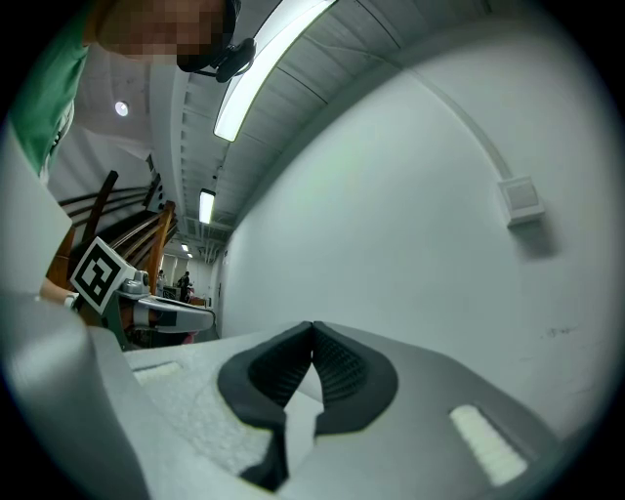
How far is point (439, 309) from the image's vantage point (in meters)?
0.252

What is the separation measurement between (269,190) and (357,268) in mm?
1333

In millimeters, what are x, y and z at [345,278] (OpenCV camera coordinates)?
(104, 100, 482)

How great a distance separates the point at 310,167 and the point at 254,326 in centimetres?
119.9

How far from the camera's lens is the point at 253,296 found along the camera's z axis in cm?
114.0

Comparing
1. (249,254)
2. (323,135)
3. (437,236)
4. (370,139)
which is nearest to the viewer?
(437,236)

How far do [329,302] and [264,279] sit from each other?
25.83 inches

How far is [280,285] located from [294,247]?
233 millimetres

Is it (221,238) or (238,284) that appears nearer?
(238,284)

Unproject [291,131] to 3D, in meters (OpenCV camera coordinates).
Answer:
(-0.217, -1.140, 1.199)

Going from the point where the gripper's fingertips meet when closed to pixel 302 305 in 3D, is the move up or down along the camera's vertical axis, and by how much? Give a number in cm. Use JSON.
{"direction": "down", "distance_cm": 19.5}

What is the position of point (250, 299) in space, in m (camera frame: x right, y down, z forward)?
(-0.545, 0.433, 1.175)

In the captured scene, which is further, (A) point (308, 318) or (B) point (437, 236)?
(A) point (308, 318)

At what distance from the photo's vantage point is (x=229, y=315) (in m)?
1.817

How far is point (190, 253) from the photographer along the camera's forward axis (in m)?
5.101

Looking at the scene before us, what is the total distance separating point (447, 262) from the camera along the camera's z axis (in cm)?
26.1

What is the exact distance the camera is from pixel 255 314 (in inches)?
40.78

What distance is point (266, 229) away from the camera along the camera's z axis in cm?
120.8

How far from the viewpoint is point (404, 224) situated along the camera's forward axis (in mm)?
360

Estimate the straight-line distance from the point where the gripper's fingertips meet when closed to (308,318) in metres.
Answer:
0.524

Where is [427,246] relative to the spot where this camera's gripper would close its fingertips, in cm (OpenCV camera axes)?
(27.9, -5.9, 19.8)

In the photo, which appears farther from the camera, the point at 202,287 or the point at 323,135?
the point at 202,287

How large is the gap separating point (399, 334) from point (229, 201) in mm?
2909

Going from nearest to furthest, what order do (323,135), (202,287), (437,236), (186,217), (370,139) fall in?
(437,236), (370,139), (323,135), (186,217), (202,287)

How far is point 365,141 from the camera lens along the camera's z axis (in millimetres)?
525

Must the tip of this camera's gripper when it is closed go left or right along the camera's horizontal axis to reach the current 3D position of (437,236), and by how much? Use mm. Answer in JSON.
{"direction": "right", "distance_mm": 299}

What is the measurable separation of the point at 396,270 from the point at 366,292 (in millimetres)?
108
